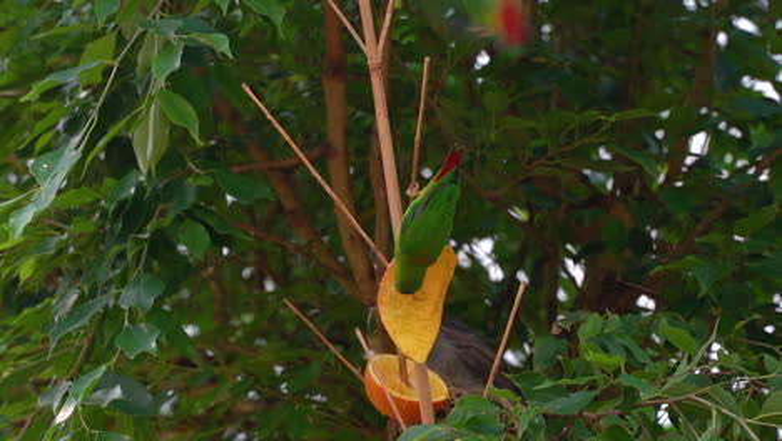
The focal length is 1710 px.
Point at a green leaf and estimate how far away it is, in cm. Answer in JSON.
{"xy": [60, 79], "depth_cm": 158.5}
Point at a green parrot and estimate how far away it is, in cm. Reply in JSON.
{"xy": [426, 226], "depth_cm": 128.5}
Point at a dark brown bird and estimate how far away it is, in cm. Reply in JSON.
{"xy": [465, 359], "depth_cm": 186.1}
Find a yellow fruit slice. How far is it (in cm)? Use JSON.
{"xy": [416, 308], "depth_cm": 133.6}
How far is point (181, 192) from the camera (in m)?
1.739
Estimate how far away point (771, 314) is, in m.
1.861
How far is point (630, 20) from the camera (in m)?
2.231
